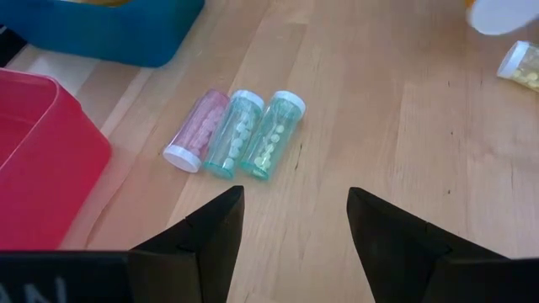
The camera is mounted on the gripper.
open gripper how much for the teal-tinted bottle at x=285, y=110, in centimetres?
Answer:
Close to 2.4 cm.
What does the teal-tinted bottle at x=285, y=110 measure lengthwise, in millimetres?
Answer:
It comes to about 65 mm.
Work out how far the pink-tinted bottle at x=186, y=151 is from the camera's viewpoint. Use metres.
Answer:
Approximately 0.187 m.
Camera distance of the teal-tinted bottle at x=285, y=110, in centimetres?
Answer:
The depth is 19.9 cm.
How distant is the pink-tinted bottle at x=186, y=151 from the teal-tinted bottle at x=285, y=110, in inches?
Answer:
roughly 3.0 in
